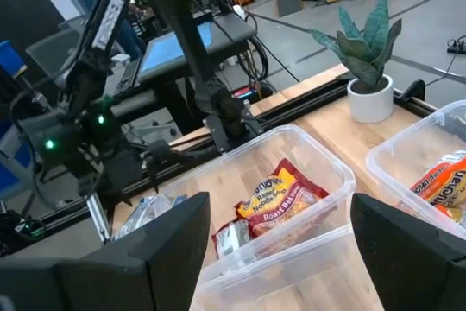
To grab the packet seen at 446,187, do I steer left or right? right
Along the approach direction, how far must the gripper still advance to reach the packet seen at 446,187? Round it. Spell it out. twenty-two centimetres
